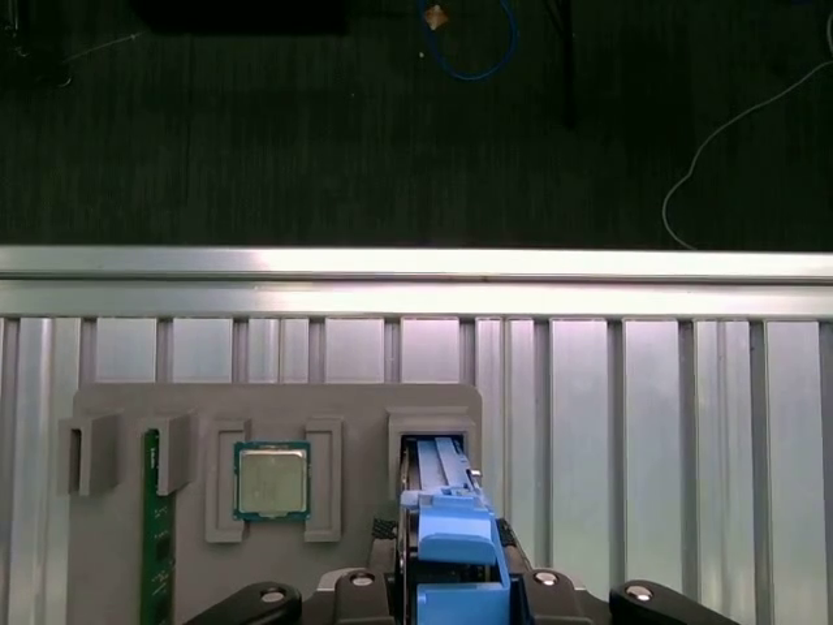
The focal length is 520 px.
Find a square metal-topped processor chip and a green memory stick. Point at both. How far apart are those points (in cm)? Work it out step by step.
Square metal-topped processor chip: pixel (271, 481), depth ≈ 24.4 cm
Green memory stick: pixel (158, 522), depth ≈ 24.0 cm
Difference across the image ≈ 5.6 cm
Depth difference = 24.4 - 24.0 = 0.4 cm
Distance = √(difference across the image² + depth difference²) = √(5.6² + 0.4²) = 5.6 cm
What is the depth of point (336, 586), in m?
0.110
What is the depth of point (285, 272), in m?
0.269
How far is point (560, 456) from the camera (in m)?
0.271
